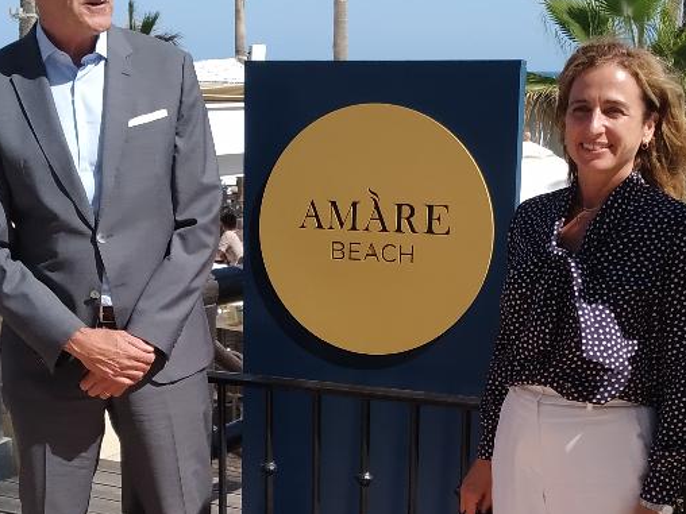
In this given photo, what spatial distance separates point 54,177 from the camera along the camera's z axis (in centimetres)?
270

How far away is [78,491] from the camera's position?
111 inches

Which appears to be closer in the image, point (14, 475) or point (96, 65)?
point (96, 65)

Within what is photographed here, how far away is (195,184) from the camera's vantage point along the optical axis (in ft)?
9.30

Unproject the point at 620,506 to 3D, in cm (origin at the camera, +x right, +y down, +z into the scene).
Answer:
(55, 49, 217)

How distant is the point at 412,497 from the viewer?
286 centimetres

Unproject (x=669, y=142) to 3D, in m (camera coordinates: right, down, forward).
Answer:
(0.67, -0.24, 2.29)

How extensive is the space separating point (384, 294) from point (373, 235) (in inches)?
6.2

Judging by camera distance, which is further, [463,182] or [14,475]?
[14,475]

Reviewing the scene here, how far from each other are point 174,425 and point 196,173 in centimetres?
63

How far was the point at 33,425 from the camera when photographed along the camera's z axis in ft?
9.06

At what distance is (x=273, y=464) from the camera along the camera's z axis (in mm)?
3130

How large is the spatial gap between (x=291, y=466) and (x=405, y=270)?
68 centimetres

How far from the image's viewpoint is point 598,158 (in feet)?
7.23

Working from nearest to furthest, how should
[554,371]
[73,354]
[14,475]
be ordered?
[554,371]
[73,354]
[14,475]

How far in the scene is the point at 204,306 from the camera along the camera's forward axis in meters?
2.86

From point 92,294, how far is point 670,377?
1.36 meters

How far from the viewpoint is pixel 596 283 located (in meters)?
2.19

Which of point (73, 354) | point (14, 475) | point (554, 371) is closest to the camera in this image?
point (554, 371)

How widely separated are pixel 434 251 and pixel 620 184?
0.70 meters

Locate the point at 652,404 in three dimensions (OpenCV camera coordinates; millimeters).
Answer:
(613, 291, 2189)

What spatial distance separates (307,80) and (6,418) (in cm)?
343
